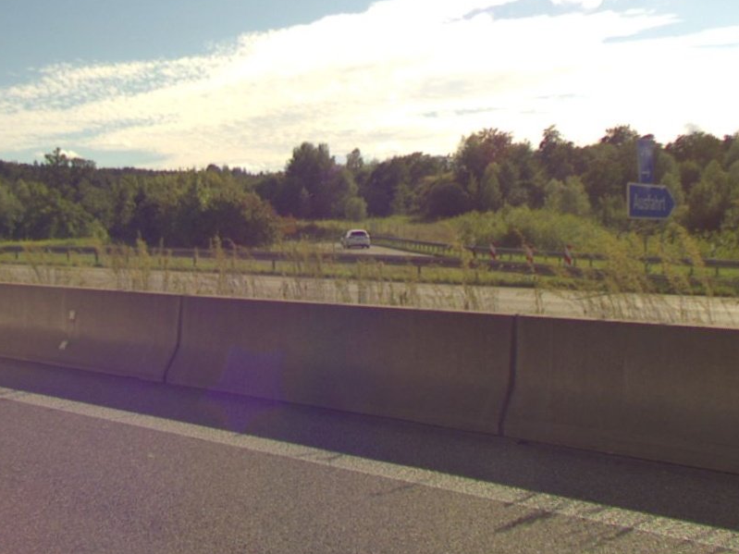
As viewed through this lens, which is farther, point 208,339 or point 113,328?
point 113,328

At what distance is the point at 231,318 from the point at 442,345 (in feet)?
7.32

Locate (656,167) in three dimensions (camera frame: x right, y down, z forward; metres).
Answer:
(8.05, -3.03, 27.03)

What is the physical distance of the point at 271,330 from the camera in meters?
8.14

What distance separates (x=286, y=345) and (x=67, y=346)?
9.91 ft

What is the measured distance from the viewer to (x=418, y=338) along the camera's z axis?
7.26 metres

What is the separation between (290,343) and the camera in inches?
316

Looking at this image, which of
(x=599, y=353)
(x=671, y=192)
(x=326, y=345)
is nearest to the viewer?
(x=599, y=353)

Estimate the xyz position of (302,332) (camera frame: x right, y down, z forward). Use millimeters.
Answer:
(-579, 460, 7905)

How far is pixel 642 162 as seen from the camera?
26439 mm

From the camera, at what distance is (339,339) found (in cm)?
767

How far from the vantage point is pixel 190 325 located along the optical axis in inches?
344

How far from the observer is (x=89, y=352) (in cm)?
944

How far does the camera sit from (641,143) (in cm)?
2633

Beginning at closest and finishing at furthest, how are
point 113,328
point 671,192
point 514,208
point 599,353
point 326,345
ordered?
point 599,353
point 326,345
point 113,328
point 671,192
point 514,208

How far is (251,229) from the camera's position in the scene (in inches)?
2068

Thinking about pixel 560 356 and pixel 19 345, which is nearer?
pixel 560 356

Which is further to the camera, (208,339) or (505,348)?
(208,339)

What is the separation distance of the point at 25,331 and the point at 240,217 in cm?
4214

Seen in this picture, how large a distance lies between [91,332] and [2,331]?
5.38 feet

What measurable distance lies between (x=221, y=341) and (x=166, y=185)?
6391cm

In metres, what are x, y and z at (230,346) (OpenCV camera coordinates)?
(-1.28, 0.61, 8.38)

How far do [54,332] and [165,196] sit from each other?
54958 millimetres
